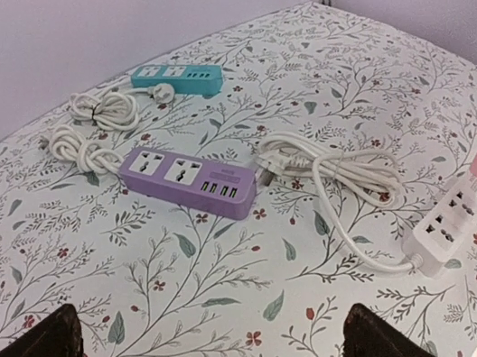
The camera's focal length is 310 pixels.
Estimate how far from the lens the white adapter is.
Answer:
about 0.241m
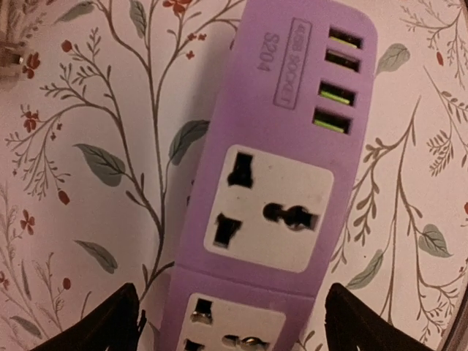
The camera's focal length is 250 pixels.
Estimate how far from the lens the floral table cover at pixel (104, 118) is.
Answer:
about 0.105m
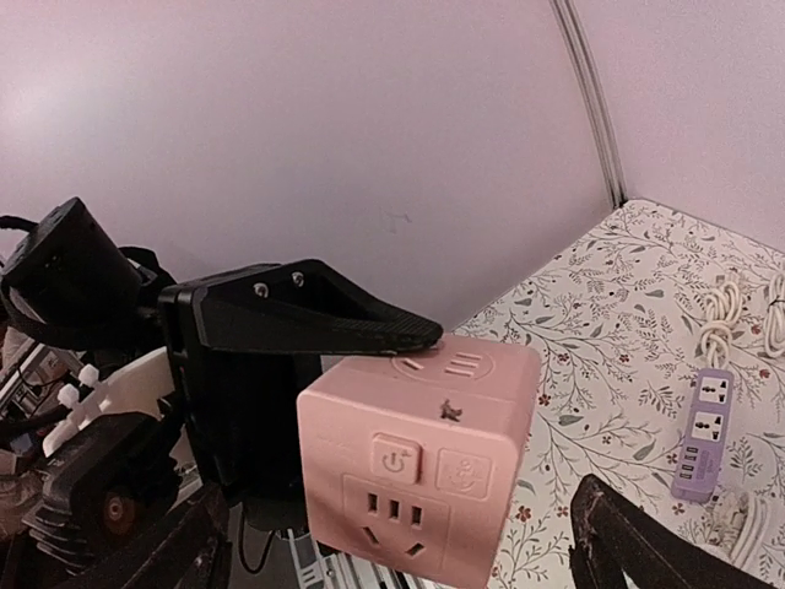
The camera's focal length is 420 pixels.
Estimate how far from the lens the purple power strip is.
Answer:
about 0.329m
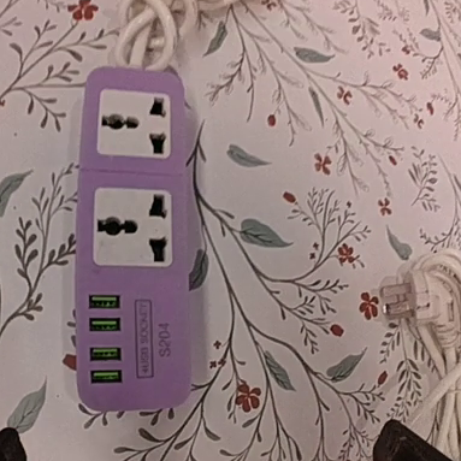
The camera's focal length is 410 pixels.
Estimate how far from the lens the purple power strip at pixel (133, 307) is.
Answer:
about 0.168m
